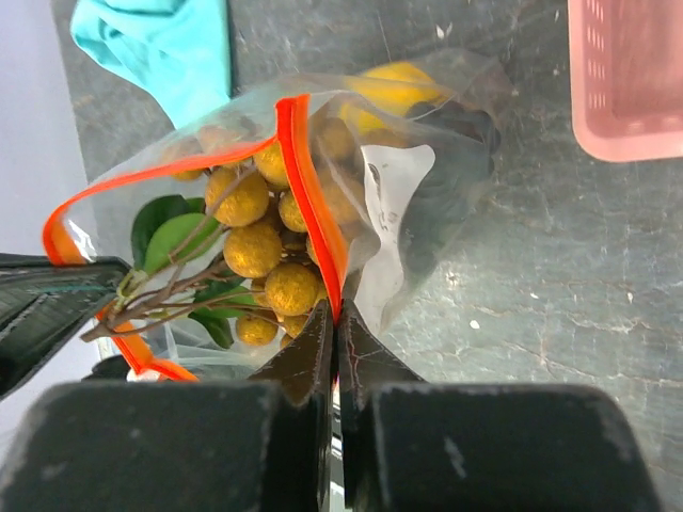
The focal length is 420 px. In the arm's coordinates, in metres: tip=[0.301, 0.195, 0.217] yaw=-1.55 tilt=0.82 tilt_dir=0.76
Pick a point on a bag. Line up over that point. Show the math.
Bag: at (261, 212)
Spot straight below the gripper: (499, 210)
Error right in the image ≈ -0.055 m
Error up in the image ≈ 0.023 m
Image right, in the arm's axes = (cos(yaw), sin(yaw)) = (cos(-1.55), sin(-1.55)) = (0.021, -1.000)
Image up, in the arm's axes = (-sin(yaw), cos(yaw)) = (1.000, 0.021)
Move = error right × image right + error up × image up = -0.055 × (0.021, -1.000) + 0.023 × (1.000, 0.021) = (0.022, 0.055) m
Target = tip + move = (0.301, 0.195) + (0.022, 0.055) = (0.323, 0.250) m
Length of the move = √(0.022² + 0.055²) = 0.059 m
Lined up before the move (within 0.02 m)? 0.059 ≥ 0.02, so no
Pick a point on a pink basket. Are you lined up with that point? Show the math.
Pink basket: at (624, 42)
Spot straight below the gripper: (499, 210)
Error right in the image ≈ 0.059 m
Error up in the image ≈ 0.107 m
Image right, in the arm's axes = (cos(yaw), sin(yaw)) = (cos(-1.55), sin(-1.55)) = (0.021, -1.000)
Image up, in the arm's axes = (-sin(yaw), cos(yaw)) = (1.000, 0.021)
Move = error right × image right + error up × image up = 0.059 × (0.021, -1.000) + 0.107 × (1.000, 0.021) = (0.108, -0.057) m
Target = tip + move = (0.301, 0.195) + (0.108, -0.057) = (0.409, 0.138) m
Length of the move = √(0.108² + (-0.057)²) = 0.122 m
Lined up (within 0.02 m)? 0.122 ≥ 0.02, so no
